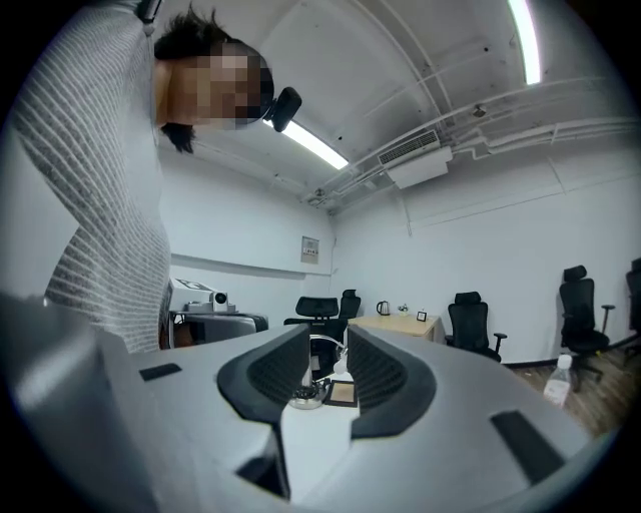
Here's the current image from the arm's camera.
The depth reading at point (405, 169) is 1.9 metres.
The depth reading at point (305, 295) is 3.2 metres.
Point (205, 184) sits 1.9 metres from the camera.
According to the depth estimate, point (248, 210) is 2.4 metres from the camera.
